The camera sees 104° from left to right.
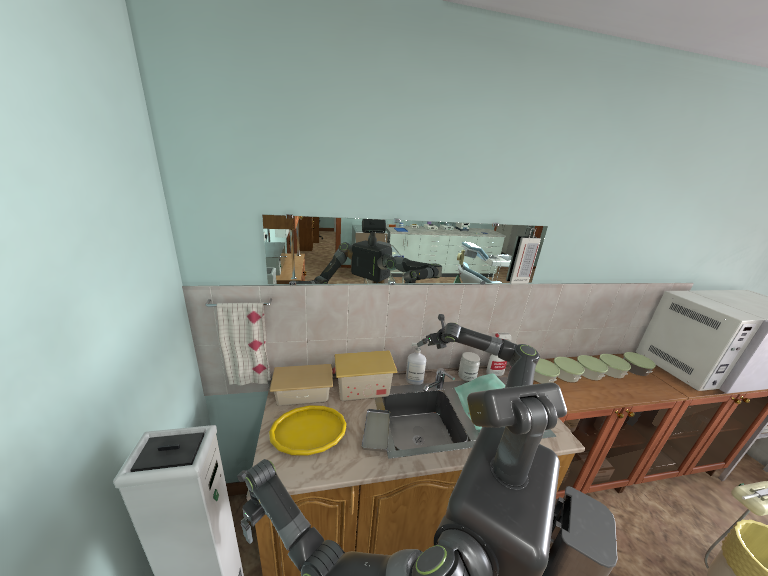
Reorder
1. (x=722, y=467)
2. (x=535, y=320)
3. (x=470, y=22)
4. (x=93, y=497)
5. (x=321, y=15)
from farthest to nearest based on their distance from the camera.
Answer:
(x=722, y=467)
(x=535, y=320)
(x=470, y=22)
(x=321, y=15)
(x=93, y=497)

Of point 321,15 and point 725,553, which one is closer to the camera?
point 321,15

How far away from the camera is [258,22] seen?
1.008 metres

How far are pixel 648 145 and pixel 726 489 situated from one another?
251.0 centimetres

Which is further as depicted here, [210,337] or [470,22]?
[210,337]

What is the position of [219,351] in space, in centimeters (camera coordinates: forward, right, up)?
(144.7, -79.6, -30.7)

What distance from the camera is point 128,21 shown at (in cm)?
94.2

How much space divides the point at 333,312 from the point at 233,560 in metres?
0.979

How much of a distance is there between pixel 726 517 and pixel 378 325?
8.646ft

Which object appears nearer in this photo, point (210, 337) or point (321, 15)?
point (321, 15)

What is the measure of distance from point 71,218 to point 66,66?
35.8cm

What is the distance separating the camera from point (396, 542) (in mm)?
1379

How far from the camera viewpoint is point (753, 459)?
2387mm

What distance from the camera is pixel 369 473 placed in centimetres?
115.5

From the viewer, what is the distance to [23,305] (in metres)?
0.601

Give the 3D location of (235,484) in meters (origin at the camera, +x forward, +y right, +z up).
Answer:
(1.813, -0.901, -1.192)

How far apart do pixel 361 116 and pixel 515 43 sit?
2.214 ft

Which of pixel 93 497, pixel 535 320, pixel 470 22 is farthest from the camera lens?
pixel 535 320

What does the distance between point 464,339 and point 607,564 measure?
74.8 cm

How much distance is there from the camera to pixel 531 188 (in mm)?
1440

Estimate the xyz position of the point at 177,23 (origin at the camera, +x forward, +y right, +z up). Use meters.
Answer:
(0.970, -0.670, 0.858)

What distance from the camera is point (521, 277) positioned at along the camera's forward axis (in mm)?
1596

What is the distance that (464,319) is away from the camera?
1661mm
